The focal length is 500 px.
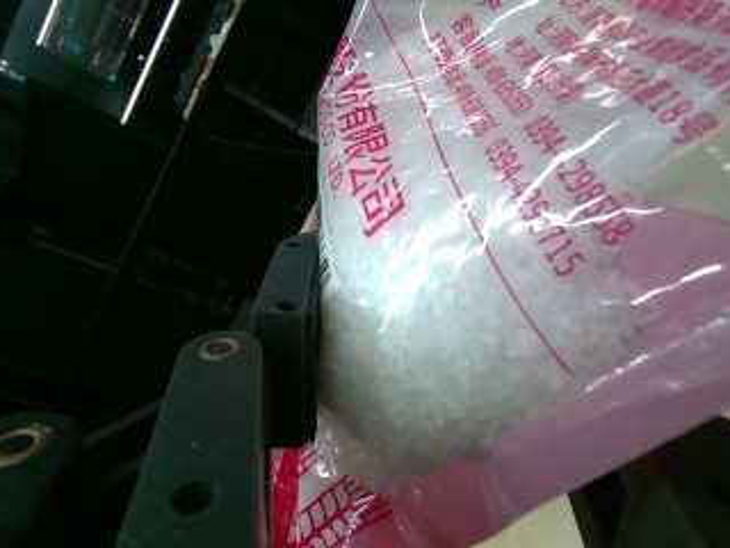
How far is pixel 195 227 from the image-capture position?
57.85 inches

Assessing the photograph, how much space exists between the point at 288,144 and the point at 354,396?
1529 mm

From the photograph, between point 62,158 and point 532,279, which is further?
point 62,158

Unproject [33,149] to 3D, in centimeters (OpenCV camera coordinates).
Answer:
(-106.4, -39.9, 156.5)

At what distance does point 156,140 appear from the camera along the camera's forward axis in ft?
5.239

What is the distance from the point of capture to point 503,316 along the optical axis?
6.8 centimetres

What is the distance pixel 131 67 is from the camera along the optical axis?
150.5cm

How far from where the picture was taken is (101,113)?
1527mm

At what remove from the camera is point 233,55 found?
3.771 feet

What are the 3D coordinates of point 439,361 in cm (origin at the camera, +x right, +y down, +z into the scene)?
(1.1, 1.3, 7.2)

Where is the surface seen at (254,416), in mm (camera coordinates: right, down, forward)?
(-13, 17, 60)

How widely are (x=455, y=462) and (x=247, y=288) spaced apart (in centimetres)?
156.0

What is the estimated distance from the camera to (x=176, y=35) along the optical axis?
4.948 ft

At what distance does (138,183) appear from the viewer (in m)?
1.653

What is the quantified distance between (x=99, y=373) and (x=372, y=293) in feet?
5.048

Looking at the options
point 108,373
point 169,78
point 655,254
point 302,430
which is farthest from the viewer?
point 169,78

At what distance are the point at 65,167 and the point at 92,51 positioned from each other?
1.268ft

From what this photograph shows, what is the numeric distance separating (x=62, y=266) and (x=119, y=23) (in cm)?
74.0

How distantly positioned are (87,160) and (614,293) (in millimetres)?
1839

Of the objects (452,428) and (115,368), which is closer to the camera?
(452,428)

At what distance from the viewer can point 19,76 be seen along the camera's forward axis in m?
1.451

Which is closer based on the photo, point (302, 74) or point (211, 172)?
point (211, 172)

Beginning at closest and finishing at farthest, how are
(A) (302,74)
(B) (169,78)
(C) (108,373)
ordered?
(C) (108,373), (B) (169,78), (A) (302,74)
